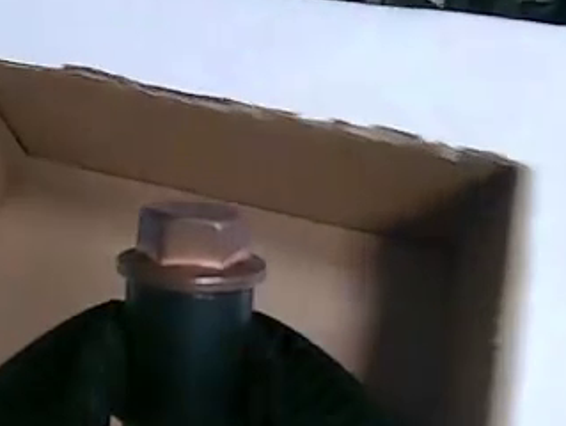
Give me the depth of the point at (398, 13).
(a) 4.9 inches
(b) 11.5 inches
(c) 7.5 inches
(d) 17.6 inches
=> (b) 11.5 inches
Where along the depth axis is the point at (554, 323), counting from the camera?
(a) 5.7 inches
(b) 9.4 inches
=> (b) 9.4 inches
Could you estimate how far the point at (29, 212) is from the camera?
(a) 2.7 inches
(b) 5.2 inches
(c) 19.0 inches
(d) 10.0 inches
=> (d) 10.0 inches
